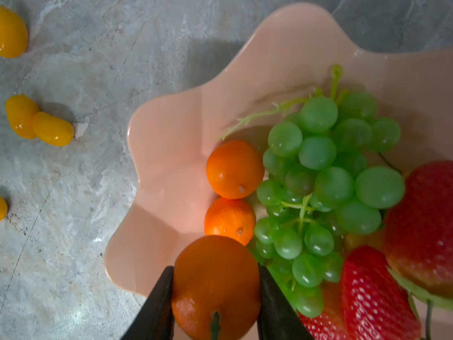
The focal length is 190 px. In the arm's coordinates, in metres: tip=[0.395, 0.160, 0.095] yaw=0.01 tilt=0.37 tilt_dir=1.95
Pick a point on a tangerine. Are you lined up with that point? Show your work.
Tangerine: at (234, 169)
Spot straight below the gripper: (213, 277)
Offset right in the picture: about 0.008 m
Offset up in the picture: about 0.046 m
Picture right, in the arm's axes = (cos(yaw), sin(yaw)) = (cos(0.01), sin(0.01)) = (1.000, 0.010)
Picture up, in the arm's axes = (-sin(yaw), cos(yaw)) = (-0.010, 1.000)
Move = offset right * picture right + offset up * picture up = 0.008 * (1.000, 0.010) + 0.046 * (-0.010, 1.000) = (0.008, 0.046) m
New position = tip + move = (0.395, 0.160) + (0.008, 0.046) = (0.403, 0.206) m
Length of the move = sqrt(0.008^2 + 0.046^2) = 0.047 m
Lined up (within 0.02 m)? 0.047 >= 0.02, so no
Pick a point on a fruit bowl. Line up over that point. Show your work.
Fruit bowl: at (423, 86)
Spot straight below the gripper: (213, 277)
Offset right in the picture: about 0.109 m
Offset up in the picture: about 0.091 m
Picture right, in the arm's axes = (cos(yaw), sin(yaw)) = (cos(0.01), sin(0.01)) = (1.000, 0.010)
Picture up, in the arm's axes = (-sin(yaw), cos(yaw)) = (-0.010, 1.000)
Move = offset right * picture right + offset up * picture up = 0.109 * (1.000, 0.010) + 0.091 * (-0.010, 1.000) = (0.108, 0.092) m
New position = tip + move = (0.395, 0.160) + (0.108, 0.092) = (0.503, 0.252) m
Length of the move = sqrt(0.108^2 + 0.092^2) = 0.142 m
Lined up already (within 0.02 m)? 0.142 >= 0.02, so no
